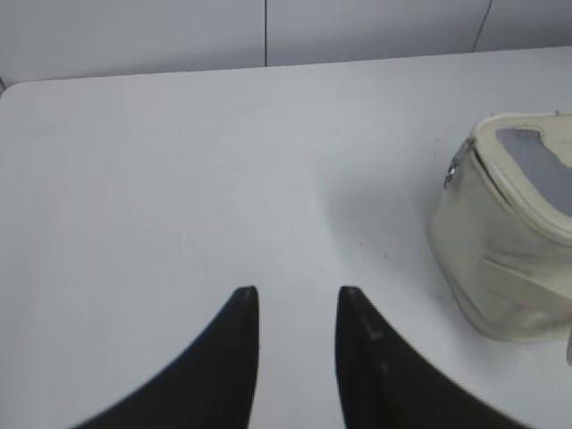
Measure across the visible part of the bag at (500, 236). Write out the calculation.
True size ≈ 19.7 cm
Edge pixels: (500, 115), (500, 339)
Size in pixels = 339 - 115 = 224 px
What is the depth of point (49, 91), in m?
0.640
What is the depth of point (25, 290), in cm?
42.0
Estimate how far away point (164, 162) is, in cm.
54.7
